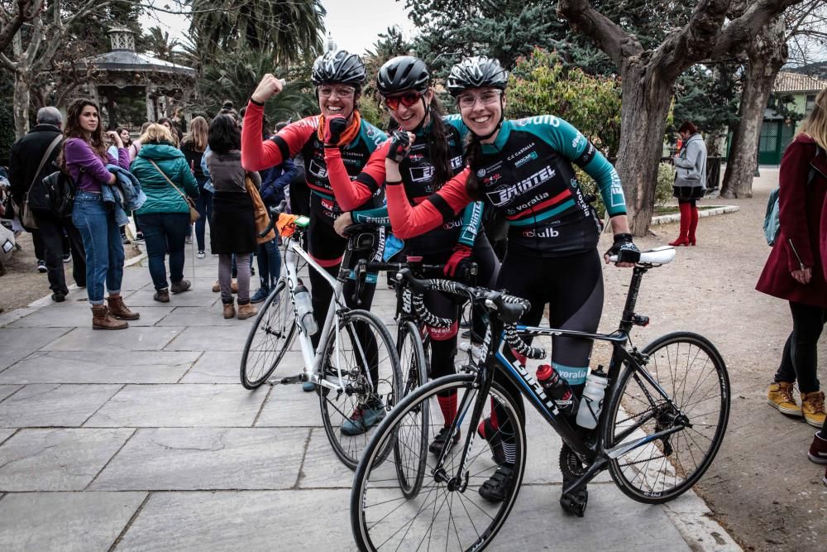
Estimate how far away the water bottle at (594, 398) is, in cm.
282.8
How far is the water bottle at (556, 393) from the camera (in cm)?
272.7
